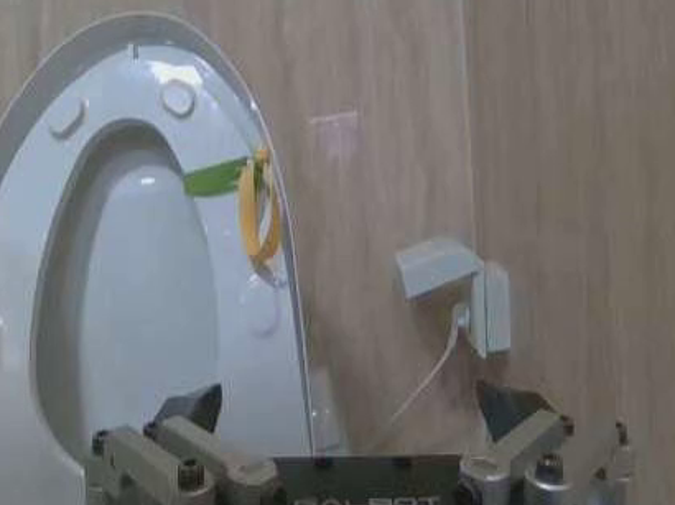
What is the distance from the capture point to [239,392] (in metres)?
0.558

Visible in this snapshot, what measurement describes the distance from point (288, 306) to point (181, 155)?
17.9 cm

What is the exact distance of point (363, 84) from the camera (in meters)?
0.908

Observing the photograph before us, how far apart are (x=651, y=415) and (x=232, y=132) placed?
1.522 ft

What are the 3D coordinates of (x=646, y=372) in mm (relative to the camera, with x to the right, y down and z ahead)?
(276, 80, 480)

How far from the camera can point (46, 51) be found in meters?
0.873

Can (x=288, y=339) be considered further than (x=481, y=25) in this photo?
No

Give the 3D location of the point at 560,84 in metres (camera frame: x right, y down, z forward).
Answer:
(0.250, -0.142, 0.596)

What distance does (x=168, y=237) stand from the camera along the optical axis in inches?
24.94

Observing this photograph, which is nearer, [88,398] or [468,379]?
[88,398]

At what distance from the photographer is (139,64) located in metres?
0.625

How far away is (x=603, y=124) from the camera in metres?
0.518

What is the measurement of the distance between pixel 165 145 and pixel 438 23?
1.663ft

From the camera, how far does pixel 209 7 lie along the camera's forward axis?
0.882 meters

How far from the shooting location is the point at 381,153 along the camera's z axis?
0.919m

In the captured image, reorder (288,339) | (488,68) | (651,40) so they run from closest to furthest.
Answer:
1. (651,40)
2. (288,339)
3. (488,68)

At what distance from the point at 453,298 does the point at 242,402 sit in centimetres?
50.0

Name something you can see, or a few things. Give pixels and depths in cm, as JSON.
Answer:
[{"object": "lid", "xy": [45, 181], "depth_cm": 59.8}]
